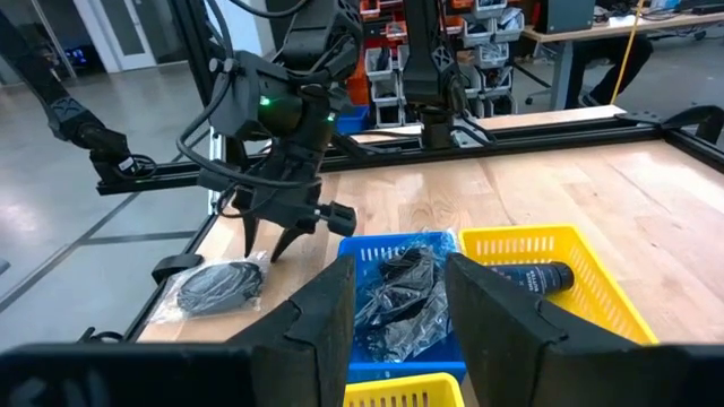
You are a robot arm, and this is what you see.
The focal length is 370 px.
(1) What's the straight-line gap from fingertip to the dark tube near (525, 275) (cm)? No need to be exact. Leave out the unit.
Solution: 26
